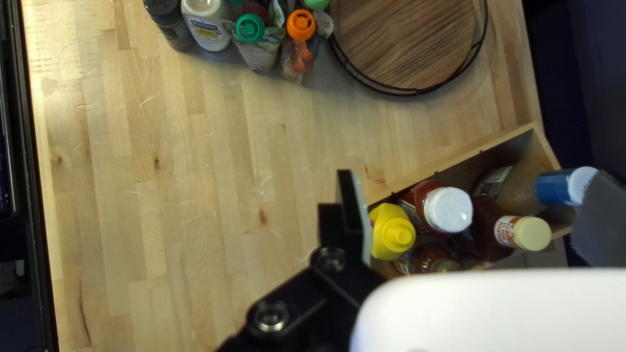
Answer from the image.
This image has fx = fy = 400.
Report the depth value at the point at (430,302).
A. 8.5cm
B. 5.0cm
A

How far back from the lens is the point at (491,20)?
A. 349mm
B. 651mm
B

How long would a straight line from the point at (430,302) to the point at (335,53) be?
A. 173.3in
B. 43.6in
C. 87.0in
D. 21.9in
D

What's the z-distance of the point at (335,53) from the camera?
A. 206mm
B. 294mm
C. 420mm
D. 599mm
D

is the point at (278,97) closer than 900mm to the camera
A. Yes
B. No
A

